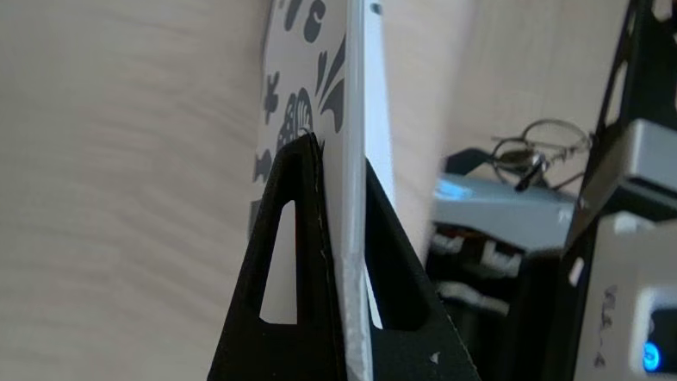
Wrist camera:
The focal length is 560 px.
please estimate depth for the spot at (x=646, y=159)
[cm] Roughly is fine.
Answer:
49cm.
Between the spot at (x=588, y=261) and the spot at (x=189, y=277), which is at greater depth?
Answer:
The spot at (x=588, y=261).
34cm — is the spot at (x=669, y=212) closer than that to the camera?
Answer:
No.
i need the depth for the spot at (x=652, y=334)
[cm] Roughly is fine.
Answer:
48cm.
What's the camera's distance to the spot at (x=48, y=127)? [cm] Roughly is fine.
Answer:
21cm.
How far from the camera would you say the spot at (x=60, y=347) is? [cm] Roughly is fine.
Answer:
19cm.
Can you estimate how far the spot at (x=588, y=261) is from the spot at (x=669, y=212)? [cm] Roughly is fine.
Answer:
8cm.
